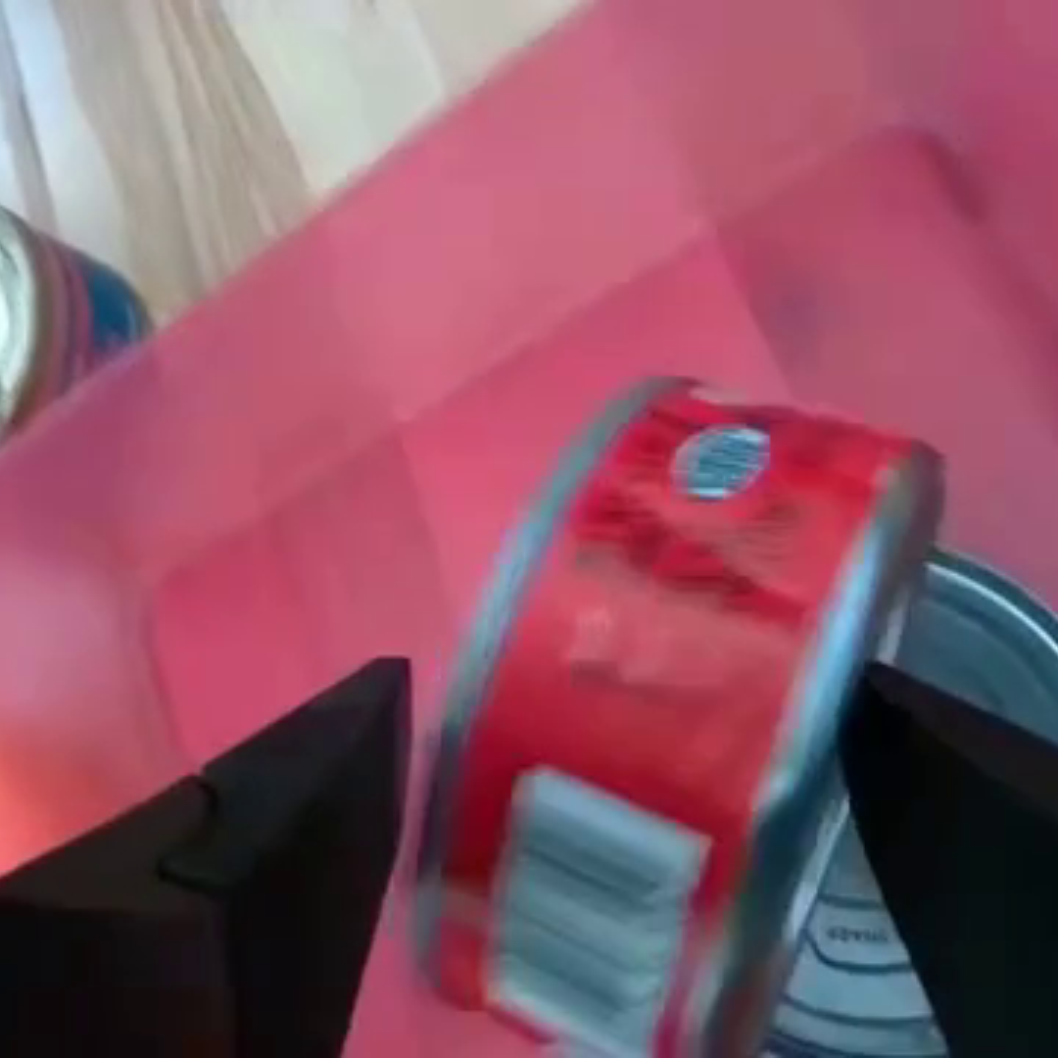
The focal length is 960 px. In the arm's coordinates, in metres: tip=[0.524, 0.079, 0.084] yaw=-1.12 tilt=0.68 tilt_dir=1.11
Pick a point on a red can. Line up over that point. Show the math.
Red can: pixel (683, 706)
Spot straight below the gripper: (627, 694)
Offset right in the image ≈ 0.013 m
Offset up in the image ≈ -0.001 m
Image right, in the arm's axes = (cos(yaw), sin(yaw)) = (cos(-1.12), sin(-1.12)) = (0.436, -0.900)
Image up, in the arm's axes = (-sin(yaw), cos(yaw)) = (0.900, 0.436)
Move = offset right × image right + offset up × image up = 0.013 × (0.436, -0.900) + (-0.001) × (0.900, 0.436) = (0.005, -0.012) m
Goal = tip + move = (0.524, 0.079) + (0.005, -0.012) = (0.529, 0.067) m
Length of the move = √(0.005² + (-0.012)²) = 0.013 m
Lined up before moving (within 0.02 m)? 0.013 < 0.02, so yes
